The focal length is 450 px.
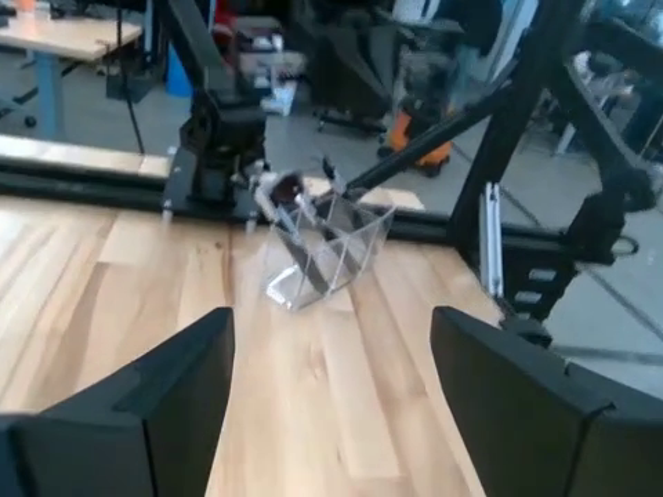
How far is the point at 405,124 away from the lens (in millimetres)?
3482

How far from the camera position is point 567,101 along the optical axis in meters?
0.634

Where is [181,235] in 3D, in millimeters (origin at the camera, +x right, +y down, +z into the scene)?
(-183, -16, 532)

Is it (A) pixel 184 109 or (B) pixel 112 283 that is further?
(A) pixel 184 109

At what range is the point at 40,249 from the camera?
0.446 metres

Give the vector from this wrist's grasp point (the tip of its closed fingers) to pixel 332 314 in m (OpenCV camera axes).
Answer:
(-0.002, 0.050, 0.369)

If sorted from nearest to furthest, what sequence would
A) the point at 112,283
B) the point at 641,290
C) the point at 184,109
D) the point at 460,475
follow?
the point at 460,475
the point at 112,283
the point at 641,290
the point at 184,109

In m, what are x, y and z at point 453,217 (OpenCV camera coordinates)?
(0.176, -0.045, 0.666)

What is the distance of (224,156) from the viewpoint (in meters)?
0.546

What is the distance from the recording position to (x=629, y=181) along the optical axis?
0.673m

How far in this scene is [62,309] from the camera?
38.5 centimetres

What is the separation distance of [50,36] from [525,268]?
1.682m

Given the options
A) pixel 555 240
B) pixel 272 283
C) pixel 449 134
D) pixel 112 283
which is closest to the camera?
pixel 112 283

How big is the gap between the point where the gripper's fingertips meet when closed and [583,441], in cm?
5.8

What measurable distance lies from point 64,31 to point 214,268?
1636 millimetres

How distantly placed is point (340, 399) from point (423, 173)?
3.194m

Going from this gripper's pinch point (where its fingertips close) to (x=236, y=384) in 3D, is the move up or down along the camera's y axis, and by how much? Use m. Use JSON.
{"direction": "down", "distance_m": 0.093}

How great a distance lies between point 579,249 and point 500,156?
25.1 cm

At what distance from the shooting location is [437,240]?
2.214 feet

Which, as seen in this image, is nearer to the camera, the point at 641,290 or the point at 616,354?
the point at 616,354

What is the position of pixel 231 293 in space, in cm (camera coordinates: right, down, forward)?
(-10.6, 4.7, 46.5)

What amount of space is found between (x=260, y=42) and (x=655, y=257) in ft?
12.139

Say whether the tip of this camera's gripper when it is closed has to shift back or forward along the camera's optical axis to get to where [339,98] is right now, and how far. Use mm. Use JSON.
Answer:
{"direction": "forward", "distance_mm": 216}

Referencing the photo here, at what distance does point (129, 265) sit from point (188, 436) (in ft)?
1.418

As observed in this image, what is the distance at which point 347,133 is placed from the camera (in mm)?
3754

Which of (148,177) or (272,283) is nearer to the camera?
(272,283)

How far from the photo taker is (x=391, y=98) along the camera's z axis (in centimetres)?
31.2
